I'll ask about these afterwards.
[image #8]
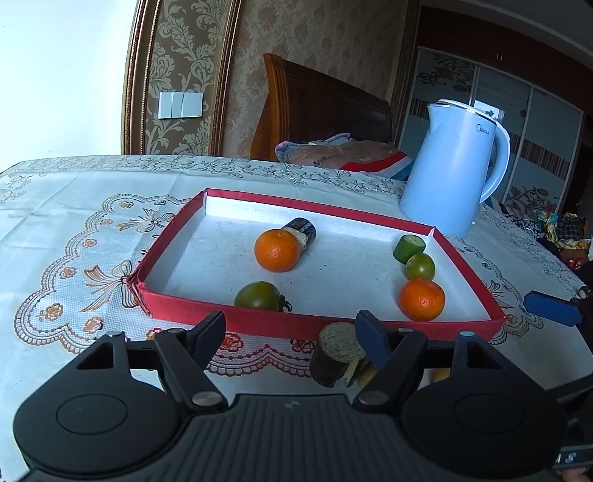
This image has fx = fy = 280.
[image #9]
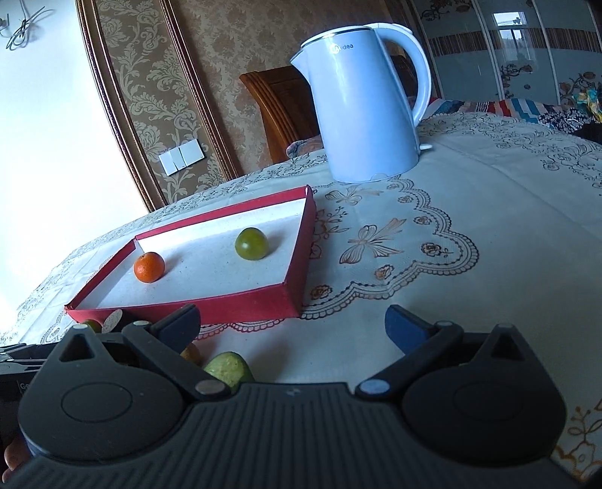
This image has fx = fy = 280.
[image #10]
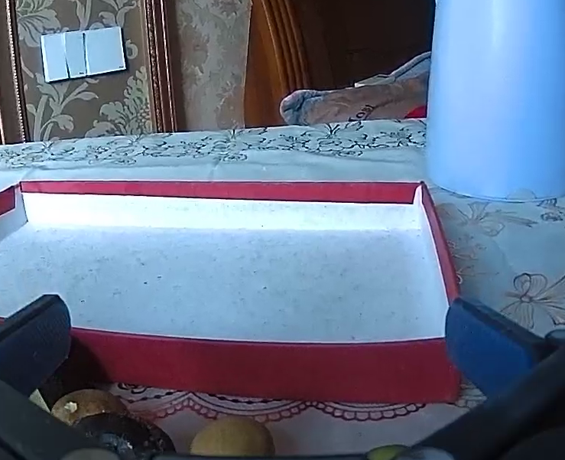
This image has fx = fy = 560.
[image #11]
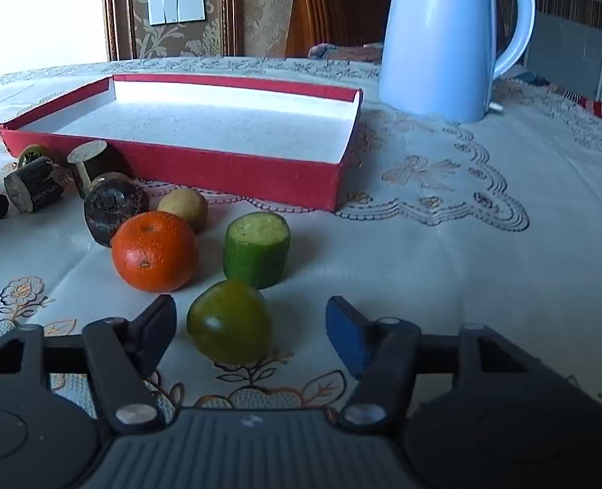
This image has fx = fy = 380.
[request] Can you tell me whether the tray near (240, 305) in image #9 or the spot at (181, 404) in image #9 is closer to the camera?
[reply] From the camera's viewpoint, the closer of the tray near (240, 305) in image #9 and the spot at (181, 404) in image #9 is the spot at (181, 404) in image #9.
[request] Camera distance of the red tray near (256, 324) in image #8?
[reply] The image puts the red tray near (256, 324) in image #8 at a depth of 185 mm.
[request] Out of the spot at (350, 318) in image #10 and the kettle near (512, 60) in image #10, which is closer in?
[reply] Looking at the spot at (350, 318) in image #10 and the kettle near (512, 60) in image #10, the camera sits closer to the spot at (350, 318) in image #10.
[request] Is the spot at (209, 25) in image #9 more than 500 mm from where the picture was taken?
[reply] Yes.
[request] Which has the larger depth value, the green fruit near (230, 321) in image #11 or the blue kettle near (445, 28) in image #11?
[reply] Given the green fruit near (230, 321) in image #11 and the blue kettle near (445, 28) in image #11, the farther one from the lens is the blue kettle.
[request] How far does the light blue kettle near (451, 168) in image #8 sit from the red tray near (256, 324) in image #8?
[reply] The red tray near (256, 324) in image #8 and the light blue kettle near (451, 168) in image #8 are 413 mm apart.
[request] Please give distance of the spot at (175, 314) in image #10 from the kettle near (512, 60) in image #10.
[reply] The vector from the spot at (175, 314) in image #10 to the kettle near (512, 60) in image #10 has a length of 322 mm.
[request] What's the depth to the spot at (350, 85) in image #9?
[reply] In camera coordinates, the spot at (350, 85) in image #9 has a depth of 344 mm.
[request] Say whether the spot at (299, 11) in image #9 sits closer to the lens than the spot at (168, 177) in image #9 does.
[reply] No.
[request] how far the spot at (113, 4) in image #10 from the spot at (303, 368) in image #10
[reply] Measured point to point, the spot at (113, 4) in image #10 and the spot at (303, 368) in image #10 are 1017 mm apart.
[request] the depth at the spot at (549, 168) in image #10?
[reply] From the lens, the spot at (549, 168) in image #10 is about 438 mm away.
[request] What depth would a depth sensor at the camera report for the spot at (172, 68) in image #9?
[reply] The z-distance from the camera to the spot at (172, 68) in image #9 is 921 mm.
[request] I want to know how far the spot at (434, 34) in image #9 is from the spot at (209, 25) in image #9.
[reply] The actual distance between the spot at (434, 34) in image #9 and the spot at (209, 25) in image #9 is close to 2950 mm.
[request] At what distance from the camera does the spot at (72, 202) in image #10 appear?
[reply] The z-distance from the camera to the spot at (72, 202) in image #10 is 424 mm.
